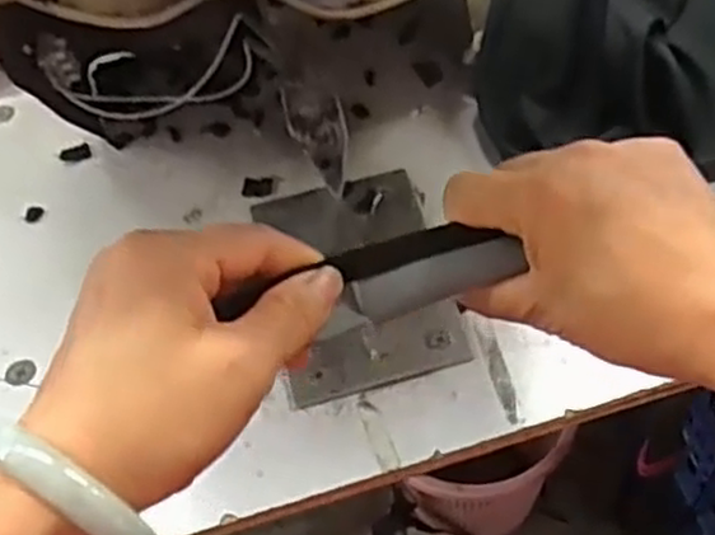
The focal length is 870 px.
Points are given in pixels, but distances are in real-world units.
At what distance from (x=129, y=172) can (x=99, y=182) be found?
1.8cm

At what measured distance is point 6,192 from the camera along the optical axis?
22.02 inches

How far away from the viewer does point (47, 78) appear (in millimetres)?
540

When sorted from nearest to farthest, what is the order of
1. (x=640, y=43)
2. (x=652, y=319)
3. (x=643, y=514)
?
(x=652, y=319) → (x=640, y=43) → (x=643, y=514)

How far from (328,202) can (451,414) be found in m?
0.155

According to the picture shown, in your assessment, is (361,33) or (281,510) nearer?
(281,510)

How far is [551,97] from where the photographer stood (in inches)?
20.44

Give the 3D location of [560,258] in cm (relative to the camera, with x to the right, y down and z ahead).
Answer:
(7.0, -0.3, 29.7)

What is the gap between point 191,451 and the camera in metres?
0.274

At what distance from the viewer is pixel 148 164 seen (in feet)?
1.848

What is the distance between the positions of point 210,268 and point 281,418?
0.157 meters

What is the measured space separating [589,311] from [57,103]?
0.372m

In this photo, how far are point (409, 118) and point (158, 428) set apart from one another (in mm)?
338

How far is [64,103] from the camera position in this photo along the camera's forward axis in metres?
0.553

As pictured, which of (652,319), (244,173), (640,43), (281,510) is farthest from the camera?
(244,173)

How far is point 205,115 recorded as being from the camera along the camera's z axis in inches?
22.92

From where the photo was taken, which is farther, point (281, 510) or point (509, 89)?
point (509, 89)

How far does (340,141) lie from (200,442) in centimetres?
13.0

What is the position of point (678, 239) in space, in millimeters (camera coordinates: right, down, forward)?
(108, -10, 283)

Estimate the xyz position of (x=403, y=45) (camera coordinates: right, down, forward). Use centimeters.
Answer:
(3.2, -14.7, 59.5)

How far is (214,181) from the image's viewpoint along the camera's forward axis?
0.544 meters

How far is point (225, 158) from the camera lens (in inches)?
21.83

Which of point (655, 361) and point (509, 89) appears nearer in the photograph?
point (655, 361)
